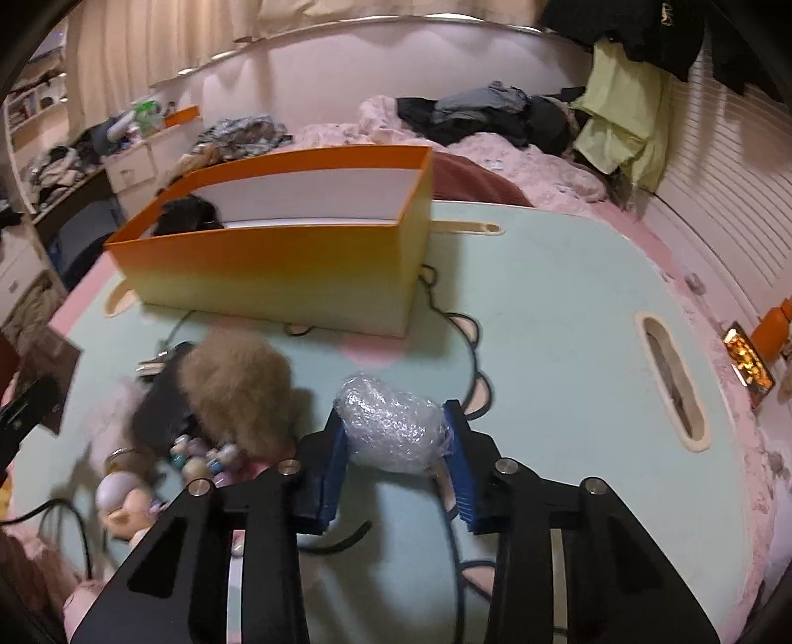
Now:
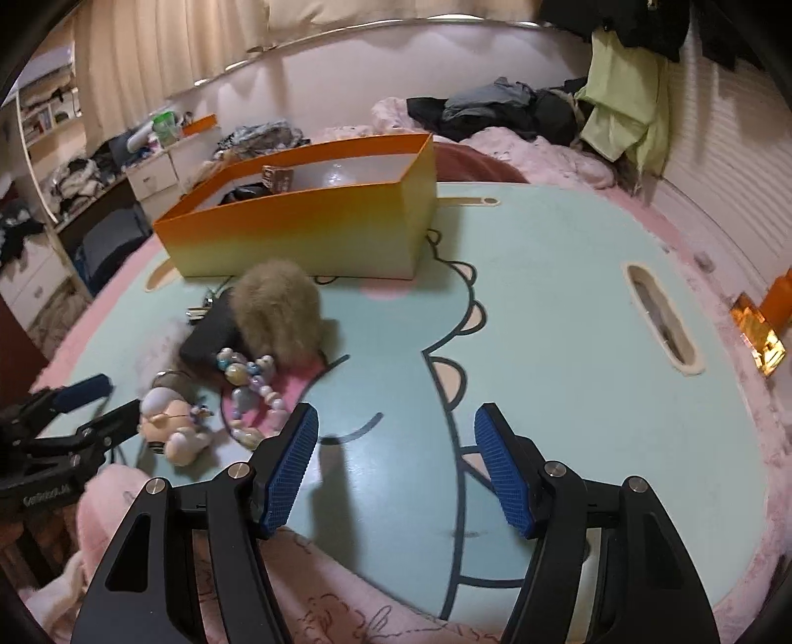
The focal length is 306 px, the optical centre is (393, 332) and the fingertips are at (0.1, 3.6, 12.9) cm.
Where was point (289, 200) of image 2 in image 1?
[259, 234]
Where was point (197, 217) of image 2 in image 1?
[154, 243]
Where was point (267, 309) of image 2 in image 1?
[224, 403]
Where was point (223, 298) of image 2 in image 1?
[178, 359]
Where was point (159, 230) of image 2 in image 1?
[115, 250]
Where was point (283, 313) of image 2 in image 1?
[243, 409]
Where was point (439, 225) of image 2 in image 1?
[435, 260]
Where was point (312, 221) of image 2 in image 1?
[285, 263]
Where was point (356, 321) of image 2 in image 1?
[336, 396]
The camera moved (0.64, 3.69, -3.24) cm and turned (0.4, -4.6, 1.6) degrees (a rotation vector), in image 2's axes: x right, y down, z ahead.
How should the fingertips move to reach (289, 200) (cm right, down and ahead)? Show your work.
Same point in image 1: (259, 234)
Lens distortion: too large to triangulate
Depth by eye ≈ 15.9 cm
Right of the camera ≈ -6.1 cm
Down from the camera ≈ -7.7 cm
From the fingertips = (right, down, depth) - fingertips = (-6.1, -7.7, 15.9) - (0.1, 3.6, 12.9) = (-6.2, -11.3, 3.0) cm
Would the fingertips close on that exact spot? no
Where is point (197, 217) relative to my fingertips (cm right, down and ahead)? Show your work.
Same point in image 1: (154, 243)
Lens distortion: too large to triangulate
Depth by eye ≈ 18.1 cm
Right of the camera ≈ -14.6 cm
Down from the camera ≈ -8.5 cm
From the fingertips = (right, down, depth) - fingertips = (-14.6, -8.5, 18.1) - (0.1, 3.6, 12.9) = (-14.7, -12.1, 5.2) cm
Would the fingertips close on that exact spot? no
